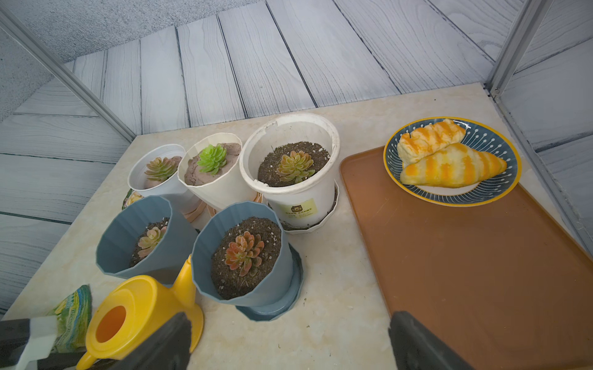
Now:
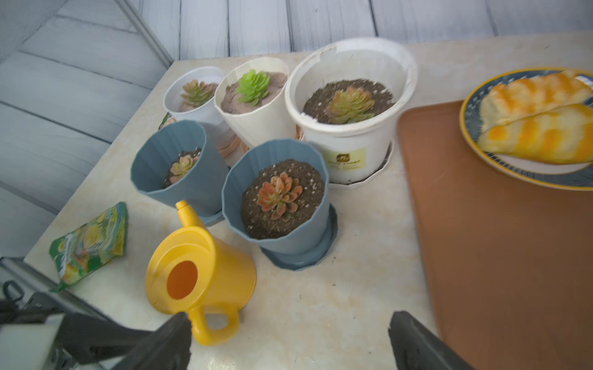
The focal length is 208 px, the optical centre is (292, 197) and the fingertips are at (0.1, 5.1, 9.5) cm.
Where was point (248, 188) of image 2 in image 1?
[216, 250]
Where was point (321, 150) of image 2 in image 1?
[277, 205]
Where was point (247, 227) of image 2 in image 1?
[218, 288]
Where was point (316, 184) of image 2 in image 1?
[276, 237]
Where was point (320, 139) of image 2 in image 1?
[274, 197]
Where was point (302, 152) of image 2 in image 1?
[260, 210]
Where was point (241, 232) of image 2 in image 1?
[212, 294]
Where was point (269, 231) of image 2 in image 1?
[239, 288]
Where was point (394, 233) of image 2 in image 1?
[352, 265]
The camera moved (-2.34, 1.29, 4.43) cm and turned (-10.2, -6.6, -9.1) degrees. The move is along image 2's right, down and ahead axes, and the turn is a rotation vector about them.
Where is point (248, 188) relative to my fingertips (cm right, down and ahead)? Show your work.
Same point in image 1: (216, 250)
Lens distortion: small, but non-square pixels can throw off triangulation
Depth by eye: about 29.5 cm
Right of the camera: about -6.3 cm
Down from the camera: about -1.1 cm
Offset = (right, down, depth) - fingertips = (-6.3, -1.1, 29.5) - (0.1, 5.1, 9.5) = (-6.4, -6.2, 20.0) cm
Between the fingers? no
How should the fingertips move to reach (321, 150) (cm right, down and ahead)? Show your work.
Same point in image 1: (277, 205)
Lens distortion: small
Without the rotation = (277, 205) rotated by (10.2, 6.6, 9.1) degrees = (303, 167)
Parallax in x = 303 - 321 = -18 px
Pixels from centre = 303 - 292 = 11 px
Depth = (focal length * move right - pixels from centre * move ahead) / parallax = (208 * (-2.34) - 11 * 4.43) / (-18) = (-486.72 - 48.73) / (-18) = -535.45 / (-18) = 29.7 cm
Right of the camera: about 4.2 cm
Down from the camera: about -6.3 cm
Offset = (right, down, depth) - fingertips = (4.2, -6.3, 29.7) - (0.1, 5.1, 9.5) = (4.1, -11.4, 20.2) cm
Between the fingers? no
